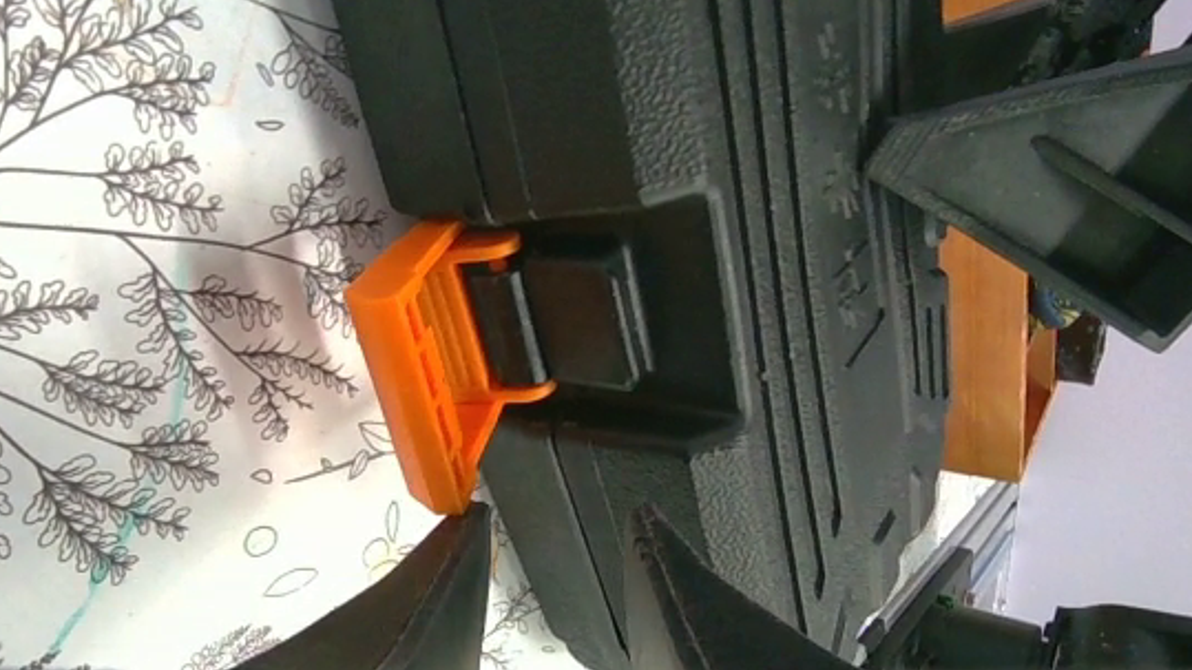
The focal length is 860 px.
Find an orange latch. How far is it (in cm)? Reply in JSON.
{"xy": [443, 396], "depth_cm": 13.7}
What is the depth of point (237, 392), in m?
0.14
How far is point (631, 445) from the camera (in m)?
0.15
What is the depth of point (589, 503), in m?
0.17
